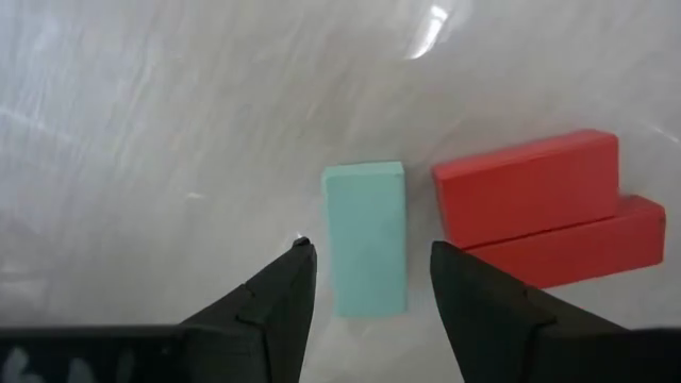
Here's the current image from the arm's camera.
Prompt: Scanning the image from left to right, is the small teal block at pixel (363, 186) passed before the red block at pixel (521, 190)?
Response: Yes

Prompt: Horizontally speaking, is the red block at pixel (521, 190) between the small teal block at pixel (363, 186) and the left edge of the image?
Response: No

